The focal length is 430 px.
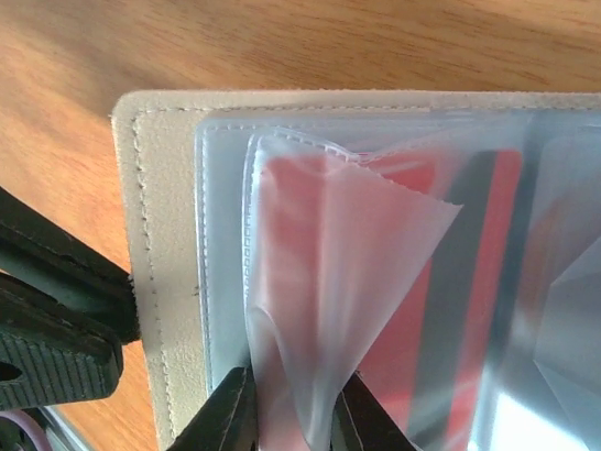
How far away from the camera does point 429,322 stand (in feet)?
0.309

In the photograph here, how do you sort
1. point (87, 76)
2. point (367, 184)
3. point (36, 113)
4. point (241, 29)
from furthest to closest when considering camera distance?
point (36, 113) > point (87, 76) > point (241, 29) > point (367, 184)

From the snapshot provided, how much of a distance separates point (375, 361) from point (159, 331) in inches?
1.82

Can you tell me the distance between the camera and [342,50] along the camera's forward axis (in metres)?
0.112

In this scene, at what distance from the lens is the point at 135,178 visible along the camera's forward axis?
80 mm

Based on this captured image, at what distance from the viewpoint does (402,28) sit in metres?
0.103

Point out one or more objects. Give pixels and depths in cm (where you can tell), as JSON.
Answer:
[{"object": "bowed translucent pocket leaf", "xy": [348, 252], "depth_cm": 7.9}, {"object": "reddish-pink credit card", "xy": [425, 307], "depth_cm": 9.3}, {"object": "clear pocket", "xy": [557, 307]}]

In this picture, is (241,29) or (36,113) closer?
(241,29)

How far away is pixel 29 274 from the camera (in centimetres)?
8.0

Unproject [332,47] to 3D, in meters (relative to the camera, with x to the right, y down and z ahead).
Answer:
(0.008, -0.046, 0.113)

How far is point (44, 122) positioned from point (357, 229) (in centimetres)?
18.1

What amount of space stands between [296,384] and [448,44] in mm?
81

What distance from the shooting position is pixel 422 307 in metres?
0.092

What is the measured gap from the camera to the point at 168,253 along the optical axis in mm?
84

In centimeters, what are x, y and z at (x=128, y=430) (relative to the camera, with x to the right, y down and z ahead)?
(-8.9, 10.6, 21.6)

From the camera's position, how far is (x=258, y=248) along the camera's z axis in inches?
3.16
